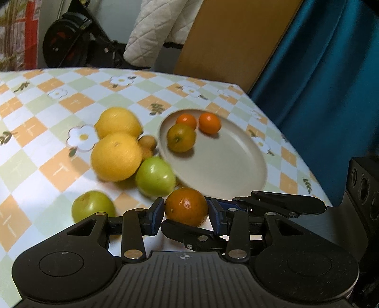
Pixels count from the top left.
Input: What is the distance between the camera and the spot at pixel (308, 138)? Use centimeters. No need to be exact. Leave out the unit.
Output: 48
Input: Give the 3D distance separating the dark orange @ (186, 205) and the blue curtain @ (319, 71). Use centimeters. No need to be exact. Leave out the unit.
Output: 61
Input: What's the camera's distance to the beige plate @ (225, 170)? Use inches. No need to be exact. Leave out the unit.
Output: 11
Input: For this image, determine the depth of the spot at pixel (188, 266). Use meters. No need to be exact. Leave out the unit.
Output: 0.05
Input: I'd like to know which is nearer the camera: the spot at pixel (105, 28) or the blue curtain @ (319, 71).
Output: blue curtain @ (319, 71)
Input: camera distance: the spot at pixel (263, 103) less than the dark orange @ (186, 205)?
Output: No.
